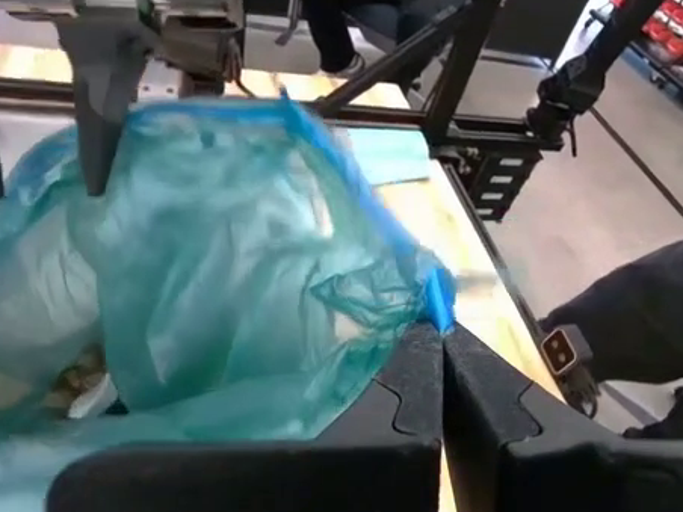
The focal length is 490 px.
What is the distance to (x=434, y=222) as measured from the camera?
696 mm

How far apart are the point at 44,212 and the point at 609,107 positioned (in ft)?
10.354

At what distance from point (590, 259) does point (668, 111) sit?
1814mm

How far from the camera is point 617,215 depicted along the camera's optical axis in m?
2.038

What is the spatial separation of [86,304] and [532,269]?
1.671 meters

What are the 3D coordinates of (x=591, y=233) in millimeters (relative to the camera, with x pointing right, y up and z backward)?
(1033, 94, -1915)

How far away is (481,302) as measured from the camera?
0.613 meters

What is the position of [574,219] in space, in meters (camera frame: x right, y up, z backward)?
(0.980, 0.153, -1.955)

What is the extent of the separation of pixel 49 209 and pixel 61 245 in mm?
18

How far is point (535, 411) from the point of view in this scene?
62 millimetres

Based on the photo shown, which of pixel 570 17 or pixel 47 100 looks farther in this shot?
pixel 570 17

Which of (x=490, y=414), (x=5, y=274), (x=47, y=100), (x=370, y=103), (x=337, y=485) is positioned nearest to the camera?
(x=337, y=485)

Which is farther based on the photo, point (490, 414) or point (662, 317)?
point (662, 317)

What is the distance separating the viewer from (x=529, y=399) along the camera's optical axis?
0.065 m

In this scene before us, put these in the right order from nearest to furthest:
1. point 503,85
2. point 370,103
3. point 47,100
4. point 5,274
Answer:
point 5,274 < point 47,100 < point 370,103 < point 503,85

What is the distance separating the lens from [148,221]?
0.232m

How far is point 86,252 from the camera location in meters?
0.245

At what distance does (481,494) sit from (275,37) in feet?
8.465

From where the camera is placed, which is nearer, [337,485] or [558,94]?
[337,485]

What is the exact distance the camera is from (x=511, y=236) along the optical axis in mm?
1805

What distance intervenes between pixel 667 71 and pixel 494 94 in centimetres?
135.1

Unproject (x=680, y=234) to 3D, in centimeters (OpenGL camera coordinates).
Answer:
(152.2, 9.5, -202.6)

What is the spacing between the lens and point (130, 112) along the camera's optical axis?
0.240 metres
